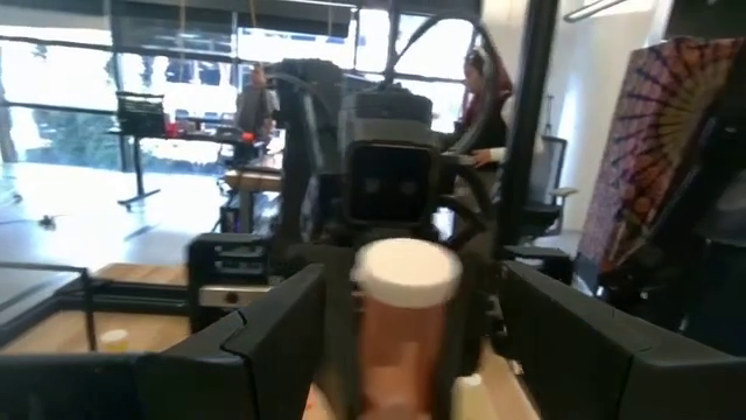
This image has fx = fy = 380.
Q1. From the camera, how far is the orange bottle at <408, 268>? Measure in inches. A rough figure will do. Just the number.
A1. 4

